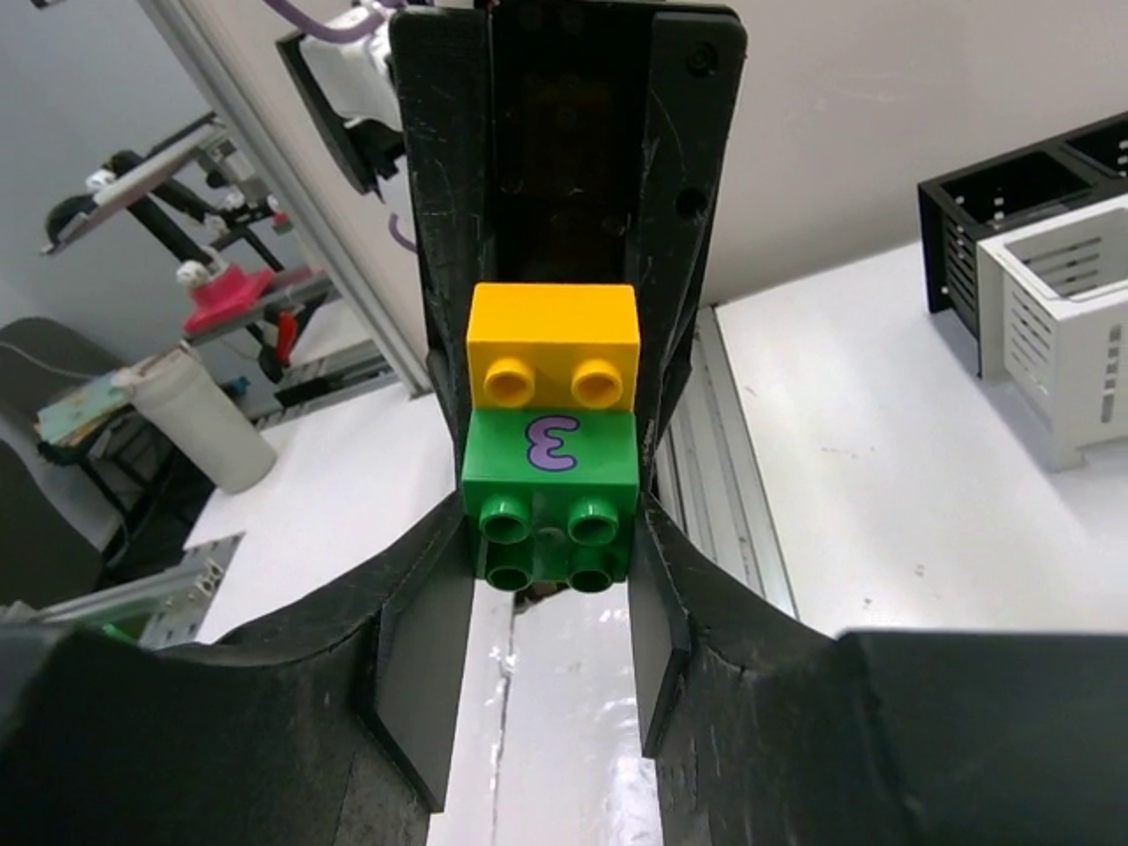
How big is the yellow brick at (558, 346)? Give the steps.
True size ≈ 3.1 cm
Edge pixels: (467, 345), (638, 347)
Size in the image = √((638 - 467)² + (347 - 345)²) = 171 px
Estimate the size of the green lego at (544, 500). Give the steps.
True size ≈ 3.2 cm
Edge pixels: (463, 499), (636, 502)
Size in the image = √((636 - 463)² + (502 - 499)²) = 173 px
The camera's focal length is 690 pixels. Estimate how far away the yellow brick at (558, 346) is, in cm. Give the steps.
Distance = focal length × true size / size in the image = 690 × 3.1 / 171 = 12.5 cm
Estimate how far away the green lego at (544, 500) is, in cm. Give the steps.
Distance = focal length × true size / size in the image = 690 × 3.2 / 173 = 12.8 cm
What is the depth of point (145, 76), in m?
2.04
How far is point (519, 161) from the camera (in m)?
0.19
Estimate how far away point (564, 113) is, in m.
0.18
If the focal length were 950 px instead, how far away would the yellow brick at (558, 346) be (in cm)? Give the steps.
Distance = focal length × true size / size in the image = 950 × 3.1 / 171 = 17.2 cm
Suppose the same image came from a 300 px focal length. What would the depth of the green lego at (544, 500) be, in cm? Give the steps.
Distance = focal length × true size / size in the image = 300 × 3.2 / 173 = 5.5 cm
